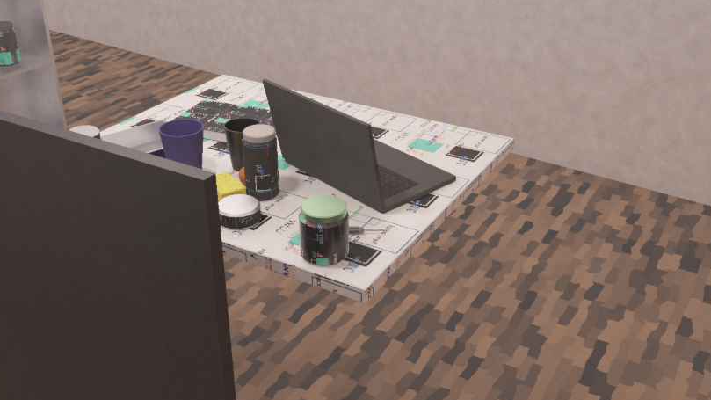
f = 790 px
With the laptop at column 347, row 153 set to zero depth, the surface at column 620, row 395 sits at 2.8 feet.
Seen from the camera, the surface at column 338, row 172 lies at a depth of 5.2 feet.
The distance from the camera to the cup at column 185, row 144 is 5.2 feet.
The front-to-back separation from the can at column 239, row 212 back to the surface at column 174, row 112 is 1.7 feet.
